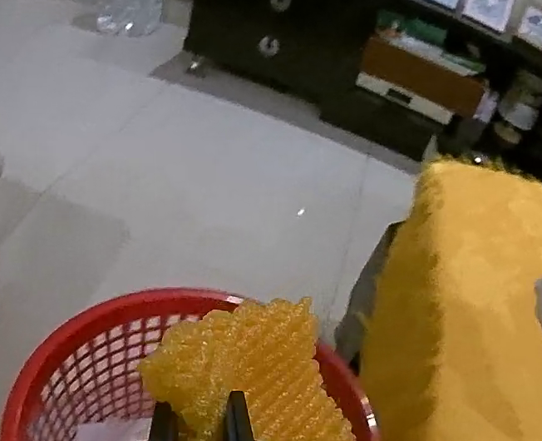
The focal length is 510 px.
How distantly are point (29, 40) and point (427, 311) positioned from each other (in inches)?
63.24

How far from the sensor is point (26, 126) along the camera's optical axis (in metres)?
1.133

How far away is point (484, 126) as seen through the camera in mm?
1580

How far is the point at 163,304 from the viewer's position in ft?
1.042

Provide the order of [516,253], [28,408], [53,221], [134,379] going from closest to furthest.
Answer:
[28,408] < [134,379] < [516,253] < [53,221]

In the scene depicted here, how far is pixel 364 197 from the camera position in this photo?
124.3cm

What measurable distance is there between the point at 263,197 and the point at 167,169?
22.0 cm

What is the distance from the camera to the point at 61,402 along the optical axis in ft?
0.921

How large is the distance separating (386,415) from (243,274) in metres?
0.574

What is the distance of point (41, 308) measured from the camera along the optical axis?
75.3 cm

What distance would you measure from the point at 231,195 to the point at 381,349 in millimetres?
685

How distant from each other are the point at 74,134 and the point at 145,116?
0.204 metres

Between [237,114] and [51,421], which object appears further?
[237,114]

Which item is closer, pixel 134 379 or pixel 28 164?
pixel 134 379

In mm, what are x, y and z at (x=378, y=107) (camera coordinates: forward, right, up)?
(1443, 314, 327)

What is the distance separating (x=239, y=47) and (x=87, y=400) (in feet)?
4.183

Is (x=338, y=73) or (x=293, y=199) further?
(x=338, y=73)

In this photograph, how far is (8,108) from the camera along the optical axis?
3.886ft

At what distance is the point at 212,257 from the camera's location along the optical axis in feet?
3.098

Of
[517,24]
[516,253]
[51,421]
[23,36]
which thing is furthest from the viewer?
[23,36]

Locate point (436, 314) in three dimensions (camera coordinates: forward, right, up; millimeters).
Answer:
(397, 136, -73)

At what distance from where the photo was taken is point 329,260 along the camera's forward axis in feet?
3.371

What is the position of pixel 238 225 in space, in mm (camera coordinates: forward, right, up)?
(1035, -66, -9)
